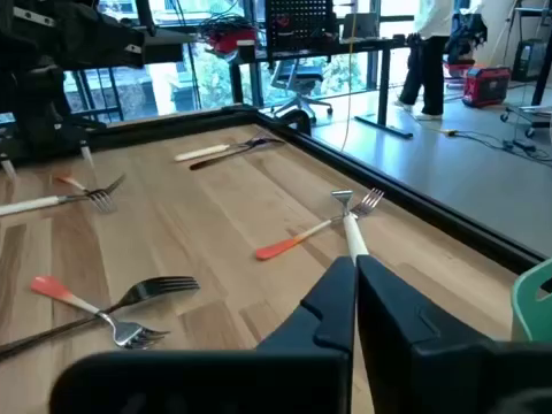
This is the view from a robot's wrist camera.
[INFO] remaining stroke from the gripper tips to the fork at (363, 207) (m): 0.325
[INFO] gripper lateral delta to the fork at (363, 207) (m; use signs: + is left): -0.043
